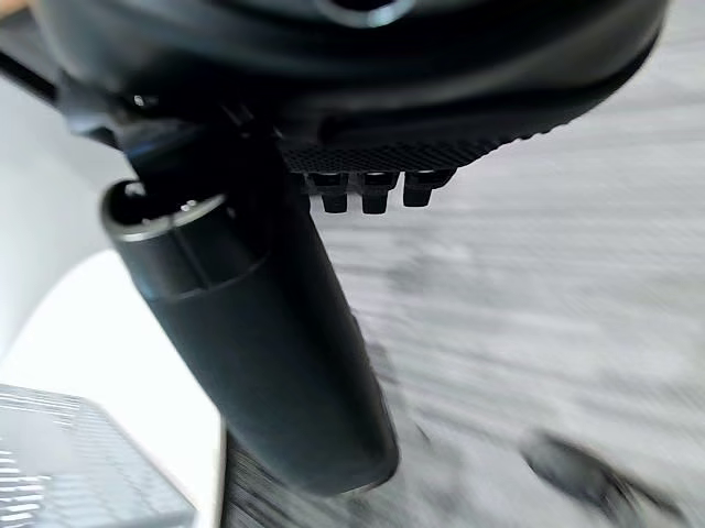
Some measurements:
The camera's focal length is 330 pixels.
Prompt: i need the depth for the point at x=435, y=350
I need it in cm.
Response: I'd estimate 64.8 centimeters.

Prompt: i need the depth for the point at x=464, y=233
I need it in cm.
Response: I'd estimate 69.7 centimeters.

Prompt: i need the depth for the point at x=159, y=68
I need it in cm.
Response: I'd estimate 4.6 centimeters.

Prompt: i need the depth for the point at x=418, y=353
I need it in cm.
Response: I'd estimate 66.4 centimeters.

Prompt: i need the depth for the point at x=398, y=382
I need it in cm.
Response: I'd estimate 66.5 centimeters.

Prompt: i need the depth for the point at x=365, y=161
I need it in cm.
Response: I'd estimate 6.7 centimeters.

